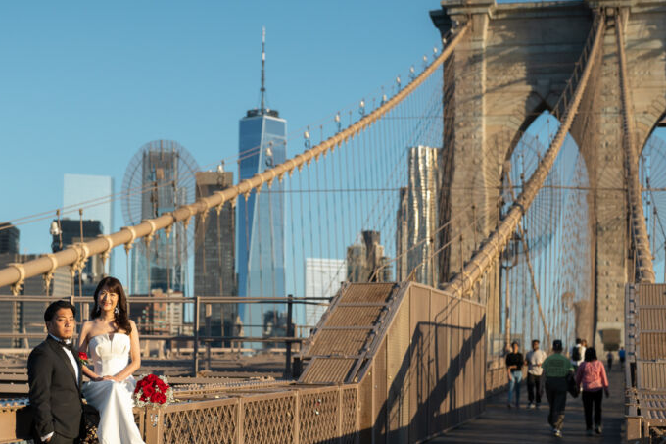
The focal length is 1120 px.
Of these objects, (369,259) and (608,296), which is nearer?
(369,259)

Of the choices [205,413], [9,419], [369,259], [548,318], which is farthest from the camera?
[548,318]

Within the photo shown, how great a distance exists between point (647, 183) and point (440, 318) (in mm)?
24346

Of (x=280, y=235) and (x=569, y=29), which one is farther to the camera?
(x=569, y=29)

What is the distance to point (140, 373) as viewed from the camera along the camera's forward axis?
15.7 metres

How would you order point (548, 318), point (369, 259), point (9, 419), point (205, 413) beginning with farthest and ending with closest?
1. point (548, 318)
2. point (369, 259)
3. point (205, 413)
4. point (9, 419)

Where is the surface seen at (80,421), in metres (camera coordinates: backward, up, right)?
(-6.88, -1.24, -1.57)

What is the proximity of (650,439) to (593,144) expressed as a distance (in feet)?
132

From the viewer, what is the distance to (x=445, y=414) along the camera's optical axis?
18239 millimetres

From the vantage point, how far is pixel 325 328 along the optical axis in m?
13.5

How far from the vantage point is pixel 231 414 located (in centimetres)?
847

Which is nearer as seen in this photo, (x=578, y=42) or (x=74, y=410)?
(x=74, y=410)

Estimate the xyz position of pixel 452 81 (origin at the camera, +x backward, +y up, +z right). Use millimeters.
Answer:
(-47546, 5848, 5001)

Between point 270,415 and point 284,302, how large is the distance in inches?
275

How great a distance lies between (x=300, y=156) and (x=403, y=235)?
12.7 feet

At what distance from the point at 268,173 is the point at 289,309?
11.5 metres

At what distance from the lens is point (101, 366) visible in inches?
289

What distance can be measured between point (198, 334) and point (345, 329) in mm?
3671

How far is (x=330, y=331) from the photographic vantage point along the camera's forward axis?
13373mm

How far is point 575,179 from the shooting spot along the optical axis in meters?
43.8

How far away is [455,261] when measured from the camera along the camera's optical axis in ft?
147

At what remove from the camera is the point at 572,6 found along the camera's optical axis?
4748cm

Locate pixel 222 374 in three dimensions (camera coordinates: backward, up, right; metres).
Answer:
(-18.12, -2.49, -1.79)
